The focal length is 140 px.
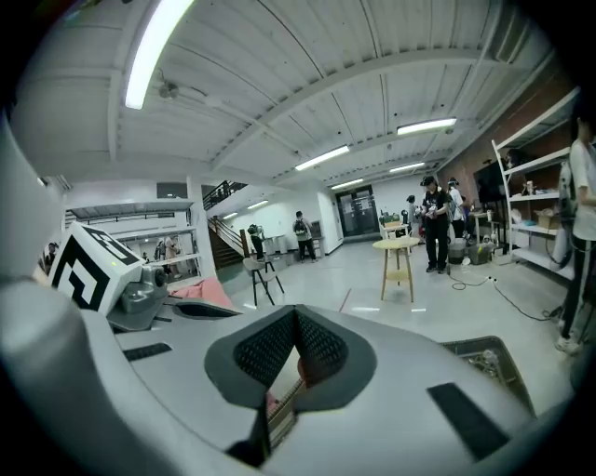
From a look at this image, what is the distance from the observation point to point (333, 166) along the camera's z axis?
4.252 meters

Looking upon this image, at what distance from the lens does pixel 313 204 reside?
4.999m

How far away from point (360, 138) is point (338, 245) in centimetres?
444.8

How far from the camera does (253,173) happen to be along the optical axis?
12.404ft

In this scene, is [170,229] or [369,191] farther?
[369,191]

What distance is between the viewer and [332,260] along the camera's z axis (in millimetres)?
4179

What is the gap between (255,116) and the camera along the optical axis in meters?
1.775

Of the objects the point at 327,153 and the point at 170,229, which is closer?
the point at 170,229

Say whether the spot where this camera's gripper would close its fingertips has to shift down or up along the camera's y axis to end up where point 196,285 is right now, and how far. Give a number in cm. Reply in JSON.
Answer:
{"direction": "down", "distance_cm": 30.4}

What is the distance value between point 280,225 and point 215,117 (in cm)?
434.4

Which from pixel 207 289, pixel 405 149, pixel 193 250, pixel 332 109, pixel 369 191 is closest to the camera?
pixel 207 289

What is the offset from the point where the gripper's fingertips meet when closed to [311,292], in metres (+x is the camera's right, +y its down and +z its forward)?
(0.274, 0.958, 2.266)

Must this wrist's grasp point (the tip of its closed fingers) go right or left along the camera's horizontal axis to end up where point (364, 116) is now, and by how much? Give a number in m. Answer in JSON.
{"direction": "right", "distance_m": 1.270}

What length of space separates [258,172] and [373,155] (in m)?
3.503

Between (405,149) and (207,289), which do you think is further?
(405,149)

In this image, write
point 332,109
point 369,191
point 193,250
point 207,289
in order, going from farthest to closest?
1. point 369,191
2. point 193,250
3. point 332,109
4. point 207,289

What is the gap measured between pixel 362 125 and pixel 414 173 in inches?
153.54

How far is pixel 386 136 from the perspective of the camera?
256.5 centimetres

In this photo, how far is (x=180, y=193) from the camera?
524.8cm

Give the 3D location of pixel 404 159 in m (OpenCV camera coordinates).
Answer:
(3.702, -2.602, 3.759)

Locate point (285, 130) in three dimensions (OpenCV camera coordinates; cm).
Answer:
(-20.2, -194.3, 224.8)

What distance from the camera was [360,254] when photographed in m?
4.164

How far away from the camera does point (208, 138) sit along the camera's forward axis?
192.0cm

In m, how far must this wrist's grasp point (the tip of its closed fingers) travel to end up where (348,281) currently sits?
2.707

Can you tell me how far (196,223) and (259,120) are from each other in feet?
6.792

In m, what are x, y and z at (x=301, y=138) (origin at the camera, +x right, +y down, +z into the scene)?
(0.102, -2.009, 2.591)

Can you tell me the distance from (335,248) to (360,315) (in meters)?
4.498
